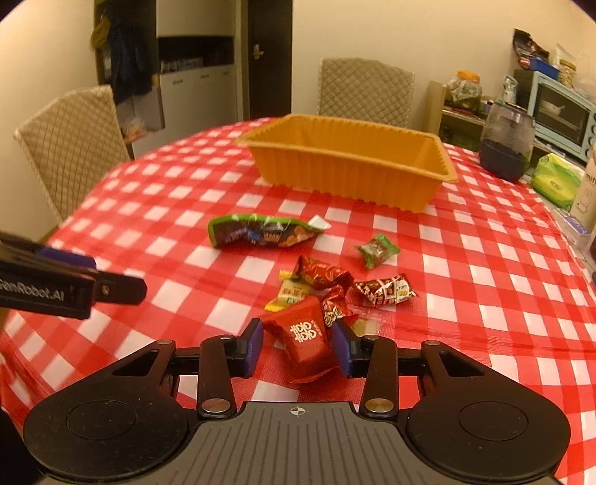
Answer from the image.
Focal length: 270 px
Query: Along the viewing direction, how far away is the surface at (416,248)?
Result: 27.9cm.
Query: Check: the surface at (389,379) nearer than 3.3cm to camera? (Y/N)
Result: N.
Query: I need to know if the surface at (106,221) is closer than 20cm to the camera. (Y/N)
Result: N.
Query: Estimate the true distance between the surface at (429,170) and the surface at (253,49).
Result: 333.7cm.
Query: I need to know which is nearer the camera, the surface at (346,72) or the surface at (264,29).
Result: The surface at (346,72).
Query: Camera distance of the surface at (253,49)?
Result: 261.6cm.
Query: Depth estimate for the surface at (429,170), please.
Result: 37.6cm.
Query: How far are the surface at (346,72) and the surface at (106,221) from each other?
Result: 118.4cm.
